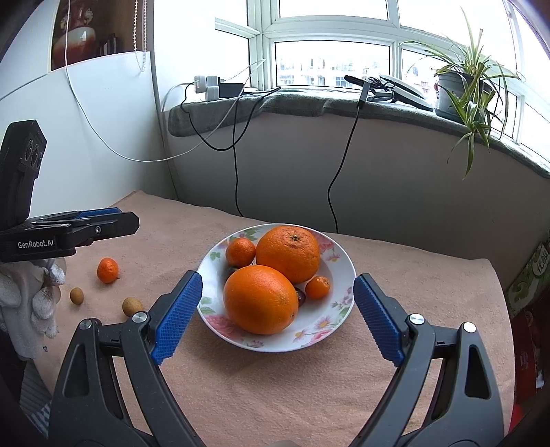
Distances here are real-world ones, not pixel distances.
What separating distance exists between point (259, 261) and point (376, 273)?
15.7cm

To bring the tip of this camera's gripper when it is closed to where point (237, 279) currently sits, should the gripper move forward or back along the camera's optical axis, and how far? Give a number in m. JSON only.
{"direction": "forward", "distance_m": 0.055}

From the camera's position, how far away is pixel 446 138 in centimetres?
28.4

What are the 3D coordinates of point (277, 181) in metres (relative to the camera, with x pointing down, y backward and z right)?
(-0.080, -0.468, 0.004)

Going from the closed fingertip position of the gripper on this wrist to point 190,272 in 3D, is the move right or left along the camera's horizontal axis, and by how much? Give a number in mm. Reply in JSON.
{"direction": "left", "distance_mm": 48}

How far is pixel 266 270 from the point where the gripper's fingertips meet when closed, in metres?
0.06

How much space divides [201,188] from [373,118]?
1.570 ft

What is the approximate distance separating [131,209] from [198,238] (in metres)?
0.24

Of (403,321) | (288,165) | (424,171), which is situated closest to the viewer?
(403,321)

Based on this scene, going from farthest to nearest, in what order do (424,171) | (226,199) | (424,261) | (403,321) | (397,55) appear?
(397,55) > (226,199) > (424,171) > (424,261) > (403,321)

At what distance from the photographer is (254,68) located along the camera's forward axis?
0.97 metres

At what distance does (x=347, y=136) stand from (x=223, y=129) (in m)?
0.28

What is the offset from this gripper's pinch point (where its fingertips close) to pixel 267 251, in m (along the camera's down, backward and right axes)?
(0.001, -0.097, -0.010)

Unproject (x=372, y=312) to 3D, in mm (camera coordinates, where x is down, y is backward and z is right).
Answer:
(44, -83, 44)

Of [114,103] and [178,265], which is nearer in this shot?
[178,265]

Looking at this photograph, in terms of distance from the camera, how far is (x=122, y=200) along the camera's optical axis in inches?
17.95

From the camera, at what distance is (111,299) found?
0.22 m

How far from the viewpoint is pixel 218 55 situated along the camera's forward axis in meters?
0.69

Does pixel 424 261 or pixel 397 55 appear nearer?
pixel 424 261

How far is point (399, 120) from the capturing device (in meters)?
0.31

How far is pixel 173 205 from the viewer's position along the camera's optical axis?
1.386 feet

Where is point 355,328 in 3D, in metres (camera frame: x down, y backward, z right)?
(0.120, -0.194, 0.086)

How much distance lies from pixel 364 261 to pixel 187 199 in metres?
0.56

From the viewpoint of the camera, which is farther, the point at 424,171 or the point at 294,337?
the point at 424,171

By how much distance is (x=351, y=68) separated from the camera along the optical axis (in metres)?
0.89

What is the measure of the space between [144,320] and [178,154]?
586mm

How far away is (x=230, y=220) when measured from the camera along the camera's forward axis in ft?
1.21
